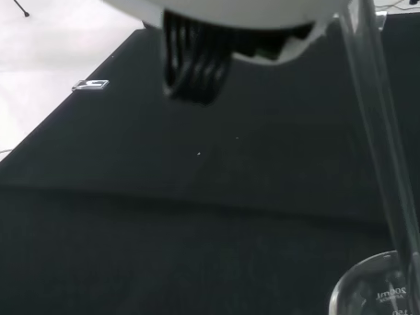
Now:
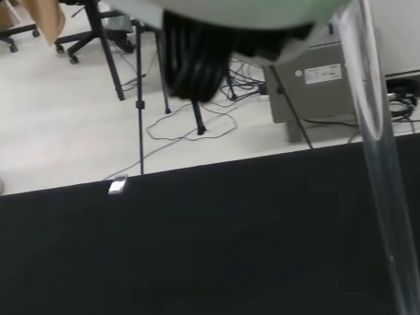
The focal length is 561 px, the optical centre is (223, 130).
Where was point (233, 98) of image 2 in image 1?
out of view
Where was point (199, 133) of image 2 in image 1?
[412, 2]
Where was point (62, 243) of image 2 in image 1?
[316, 76]
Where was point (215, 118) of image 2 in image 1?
out of view
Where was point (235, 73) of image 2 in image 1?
out of view
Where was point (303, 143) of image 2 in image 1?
out of view
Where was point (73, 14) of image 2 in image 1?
out of view
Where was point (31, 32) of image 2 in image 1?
out of view
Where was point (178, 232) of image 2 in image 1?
out of view
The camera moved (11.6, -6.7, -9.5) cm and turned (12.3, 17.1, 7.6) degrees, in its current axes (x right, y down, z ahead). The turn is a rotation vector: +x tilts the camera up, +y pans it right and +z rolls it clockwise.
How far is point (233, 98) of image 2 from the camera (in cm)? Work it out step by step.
Match in image 1: out of view, so can't triangulate
Depth by eye ≈ 294.2 cm
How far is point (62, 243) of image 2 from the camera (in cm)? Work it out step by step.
Match in image 1: (316, 76)
Lens distortion: small
With the camera's turn undone = (316, 76) rotated by (-12.3, -17.1, -7.6) degrees = (147, 197)
Shift in x = 147 - 62 = 85 px
Pixels from centre = 147 - 223 = -76 px
Depth = (focal length × move right - pixels from centre × move ahead) / shift = (561 × 11.6 - (-76) × (-9.5)) / 85 = (6507.6 - 722) / 85 = 5785.6 / 85 = 68.1 cm
